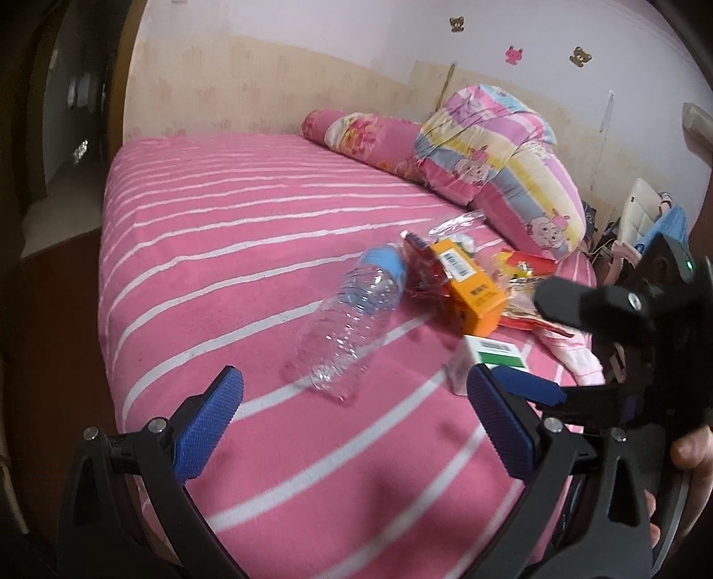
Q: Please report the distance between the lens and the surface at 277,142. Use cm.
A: 91.6 cm.
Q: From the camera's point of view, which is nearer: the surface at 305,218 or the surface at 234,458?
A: The surface at 234,458.
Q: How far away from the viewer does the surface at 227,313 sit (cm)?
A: 22.9 cm.
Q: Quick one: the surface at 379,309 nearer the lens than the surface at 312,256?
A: Yes.
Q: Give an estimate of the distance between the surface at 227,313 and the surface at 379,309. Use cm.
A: 13.9 cm.
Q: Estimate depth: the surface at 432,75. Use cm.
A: 160.2 cm.
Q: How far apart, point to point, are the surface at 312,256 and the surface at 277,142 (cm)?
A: 81.3 cm.
